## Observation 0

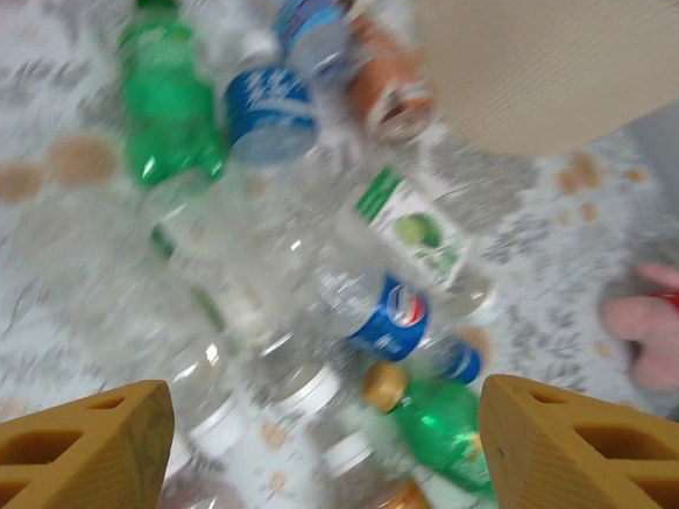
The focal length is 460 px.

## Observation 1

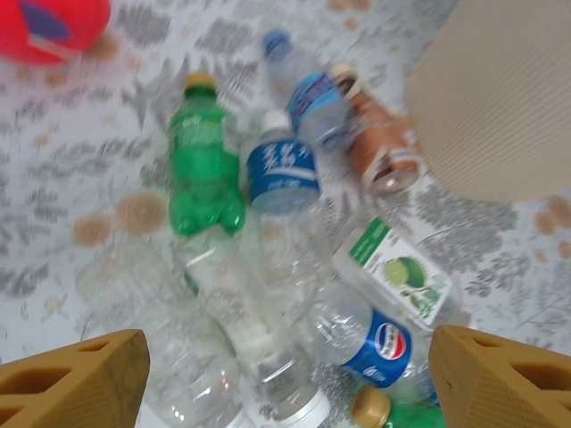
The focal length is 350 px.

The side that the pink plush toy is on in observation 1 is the left.
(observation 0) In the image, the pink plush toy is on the right.
